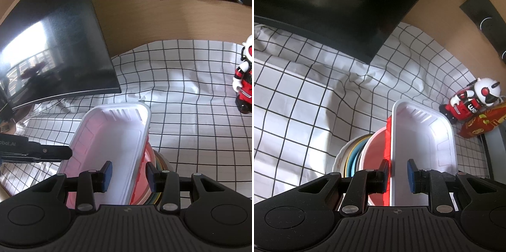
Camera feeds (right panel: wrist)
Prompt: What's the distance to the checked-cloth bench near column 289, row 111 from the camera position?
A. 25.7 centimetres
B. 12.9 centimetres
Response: A.

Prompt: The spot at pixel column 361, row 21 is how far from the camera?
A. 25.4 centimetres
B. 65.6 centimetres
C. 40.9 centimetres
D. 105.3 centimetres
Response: A.

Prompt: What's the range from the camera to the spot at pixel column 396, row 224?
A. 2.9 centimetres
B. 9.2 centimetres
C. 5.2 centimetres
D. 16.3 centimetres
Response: C.

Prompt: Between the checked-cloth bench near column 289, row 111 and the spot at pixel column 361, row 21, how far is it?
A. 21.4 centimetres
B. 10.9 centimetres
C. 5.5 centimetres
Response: A.

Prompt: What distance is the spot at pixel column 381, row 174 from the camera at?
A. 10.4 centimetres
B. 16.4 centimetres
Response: A.

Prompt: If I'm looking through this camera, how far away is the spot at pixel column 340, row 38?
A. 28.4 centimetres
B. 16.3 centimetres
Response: A.

